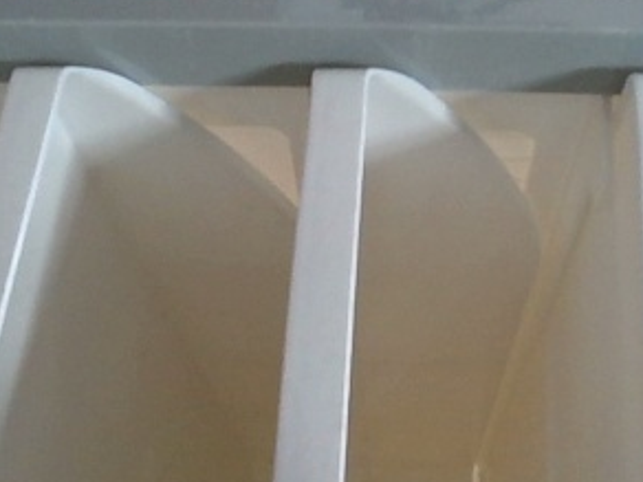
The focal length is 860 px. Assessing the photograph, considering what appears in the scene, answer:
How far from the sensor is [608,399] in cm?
17.7

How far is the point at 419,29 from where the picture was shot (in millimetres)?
184

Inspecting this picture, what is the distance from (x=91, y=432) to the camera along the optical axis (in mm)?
211

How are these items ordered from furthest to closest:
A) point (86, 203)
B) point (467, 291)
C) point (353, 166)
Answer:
point (467, 291), point (86, 203), point (353, 166)

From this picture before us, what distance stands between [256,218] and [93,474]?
8.1 cm

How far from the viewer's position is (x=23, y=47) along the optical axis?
0.647 feet

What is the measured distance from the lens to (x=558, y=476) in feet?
0.776

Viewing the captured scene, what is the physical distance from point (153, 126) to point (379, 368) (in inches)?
6.48

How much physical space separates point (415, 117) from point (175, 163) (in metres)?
0.062

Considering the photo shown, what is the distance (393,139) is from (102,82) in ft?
0.219

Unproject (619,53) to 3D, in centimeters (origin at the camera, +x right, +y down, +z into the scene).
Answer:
(6.3, -3.9, 18.3)

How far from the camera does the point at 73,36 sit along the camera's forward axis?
0.634 feet

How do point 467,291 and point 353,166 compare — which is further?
point 467,291

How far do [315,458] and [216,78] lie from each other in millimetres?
93

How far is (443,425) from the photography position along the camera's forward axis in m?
0.403

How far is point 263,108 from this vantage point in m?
0.206

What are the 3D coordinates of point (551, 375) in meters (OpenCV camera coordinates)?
(0.072, 0.042, 0.262)

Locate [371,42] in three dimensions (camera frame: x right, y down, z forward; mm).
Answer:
(11, -42, 188)

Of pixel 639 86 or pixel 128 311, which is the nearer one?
pixel 639 86

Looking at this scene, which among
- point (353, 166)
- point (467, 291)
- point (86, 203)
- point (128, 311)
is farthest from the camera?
point (467, 291)

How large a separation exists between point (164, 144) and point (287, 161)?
3.1cm

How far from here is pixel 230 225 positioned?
0.797 feet
